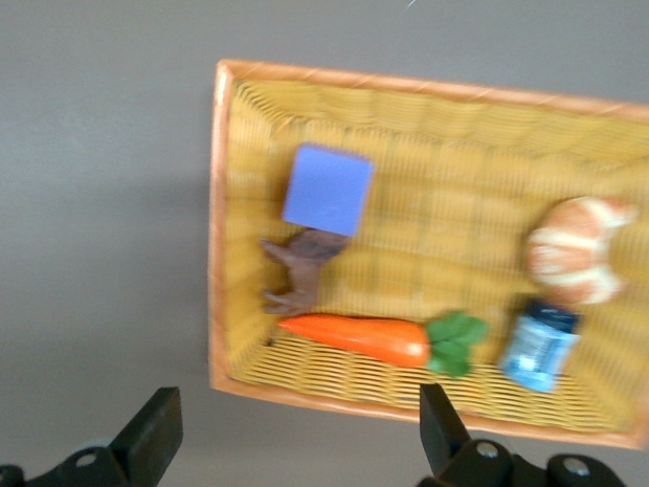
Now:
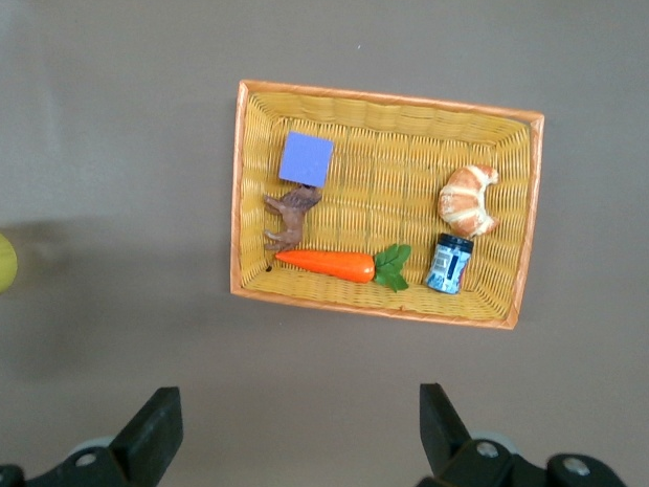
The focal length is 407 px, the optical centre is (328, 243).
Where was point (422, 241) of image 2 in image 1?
[497, 303]
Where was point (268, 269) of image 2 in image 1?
[268, 342]
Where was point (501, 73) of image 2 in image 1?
[648, 43]
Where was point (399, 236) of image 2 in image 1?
[463, 294]
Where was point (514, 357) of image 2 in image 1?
[620, 466]
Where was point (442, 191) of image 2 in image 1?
[535, 236]
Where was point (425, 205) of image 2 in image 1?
[505, 252]
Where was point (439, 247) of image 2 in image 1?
[526, 321]
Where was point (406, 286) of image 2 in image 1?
[471, 369]
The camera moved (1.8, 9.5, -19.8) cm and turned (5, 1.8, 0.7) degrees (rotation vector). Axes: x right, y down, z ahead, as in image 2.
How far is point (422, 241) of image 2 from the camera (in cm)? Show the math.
In image 1: (497, 303)
Lens distortion: small
Without the rotation = (497, 303) rotated by (-5, -1.8, -0.7) degrees = (486, 337)
Parallax in y = 337 - 241 = 96 px
Pixels from centre = 337 - 243 = 94 px
Depth = (focal length · move down - pixels from centre · move ahead) / parallax = (407 · 9.5 - 94 · (-19.8)) / 96 = (3866.5 - (-1861.2)) / 96 = 5727.7 / 96 = 59.7 cm
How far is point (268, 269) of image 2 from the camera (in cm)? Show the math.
In image 1: (268, 342)
Lens distortion: small
Without the rotation = (268, 342) rotated by (-5, -1.8, -0.7) degrees = (255, 382)
Parallax in y = 382 - 269 = 113 px
Pixels from centre = 382 - 243 = 139 px
Depth = (focal length · move down - pixels from centre · move ahead) / parallax = (407 · 9.5 - 139 · (-19.8)) / 113 = (3866.5 - (-2752.2)) / 113 = 6618.7 / 113 = 58.6 cm
